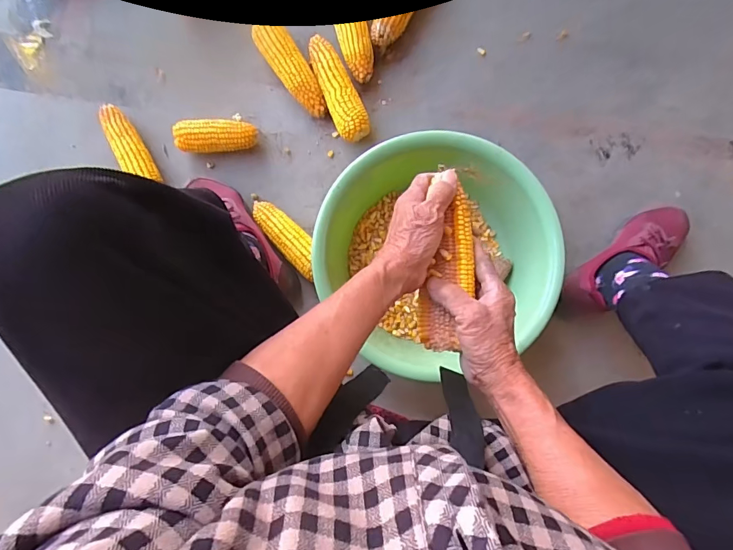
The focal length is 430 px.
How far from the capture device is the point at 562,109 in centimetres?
75.0

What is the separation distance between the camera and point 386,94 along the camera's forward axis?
2.462 ft

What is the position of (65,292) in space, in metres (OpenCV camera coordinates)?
(-0.180, 0.010, 0.260)

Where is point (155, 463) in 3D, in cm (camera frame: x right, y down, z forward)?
(-10.4, 9.2, 21.3)

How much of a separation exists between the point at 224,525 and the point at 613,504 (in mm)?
282

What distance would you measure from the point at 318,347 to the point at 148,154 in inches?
22.49

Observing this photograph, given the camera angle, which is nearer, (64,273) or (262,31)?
(64,273)

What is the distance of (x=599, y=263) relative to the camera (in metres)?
0.659

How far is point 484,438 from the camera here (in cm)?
36.8

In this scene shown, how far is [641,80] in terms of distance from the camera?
0.743 meters

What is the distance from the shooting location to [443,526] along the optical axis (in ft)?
0.564

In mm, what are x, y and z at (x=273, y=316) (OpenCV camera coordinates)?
(-79, 35, 368)

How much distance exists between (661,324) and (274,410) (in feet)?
1.446

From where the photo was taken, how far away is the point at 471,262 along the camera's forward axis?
0.431 m

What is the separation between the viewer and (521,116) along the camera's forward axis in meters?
0.756

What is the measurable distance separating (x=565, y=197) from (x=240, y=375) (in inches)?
25.35

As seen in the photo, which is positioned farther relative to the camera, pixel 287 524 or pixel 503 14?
pixel 503 14

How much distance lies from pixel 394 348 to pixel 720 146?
0.654 metres

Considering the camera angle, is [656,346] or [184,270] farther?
[656,346]

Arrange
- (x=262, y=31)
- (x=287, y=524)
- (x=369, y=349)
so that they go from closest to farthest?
(x=287, y=524), (x=369, y=349), (x=262, y=31)

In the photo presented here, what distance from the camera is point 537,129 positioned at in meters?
0.750

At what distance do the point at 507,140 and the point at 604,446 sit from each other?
1.736 feet

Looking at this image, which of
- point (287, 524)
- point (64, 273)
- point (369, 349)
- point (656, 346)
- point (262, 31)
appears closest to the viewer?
point (287, 524)
